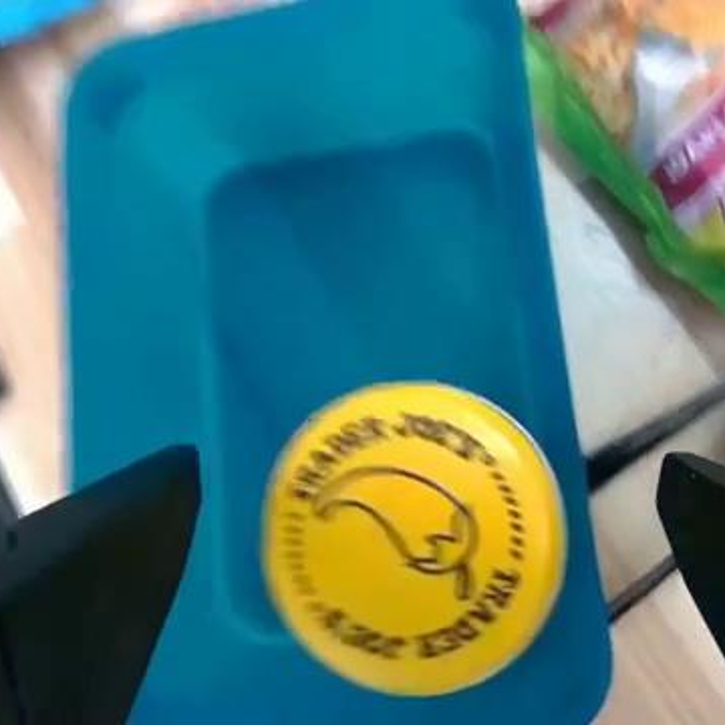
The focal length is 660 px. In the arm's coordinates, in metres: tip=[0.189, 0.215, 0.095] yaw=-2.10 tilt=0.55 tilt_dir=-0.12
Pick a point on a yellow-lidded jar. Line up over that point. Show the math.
Yellow-lidded jar: at (413, 548)
Going straight down, the gripper lands at: (436, 476)
Gap right in the image ≈ -0.002 m
Gap up in the image ≈ -0.010 m
Image right, in the arm's axes = (cos(yaw), sin(yaw)) = (cos(-2.10), sin(-2.10)) = (-0.505, -0.863)
Image up, in the arm's axes = (-sin(yaw), cos(yaw)) = (0.863, -0.505)
Move = gap right × image right + gap up × image up = -0.002 × (-0.505, -0.863) + (-0.010) × (0.863, -0.505) = (-0.008, 0.007) m
Target = tip + move = (0.189, 0.215) + (-0.008, 0.007) = (0.181, 0.222) m
Length of the move = √((-0.008)² + 0.007²) = 0.011 m
Already lined up (within 0.02 m)? 0.011 < 0.02, so yes
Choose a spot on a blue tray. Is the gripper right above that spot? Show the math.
Blue tray: at (315, 242)
Going straight down, the gripper lands at: (436, 476)
Gap right in the image ≈ -0.058 m
Gap up in the image ≈ 0.079 m
Image right, in the arm's axes = (cos(yaw), sin(yaw)) = (cos(-2.10), sin(-2.10)) = (-0.505, -0.863)
Image up, in the arm's axes = (-sin(yaw), cos(yaw)) = (0.863, -0.505)
Move = gap right × image right + gap up × image up = -0.058 × (-0.505, -0.863) + 0.079 × (0.863, -0.505) = (0.097, 0.010) m
Target = tip + move = (0.189, 0.215) + (0.097, 0.010) = (0.286, 0.225) m
Length of the move = √(0.097² + 0.010²) = 0.098 m
Lined up (within 0.02 m)? 0.098 ≥ 0.02, so no
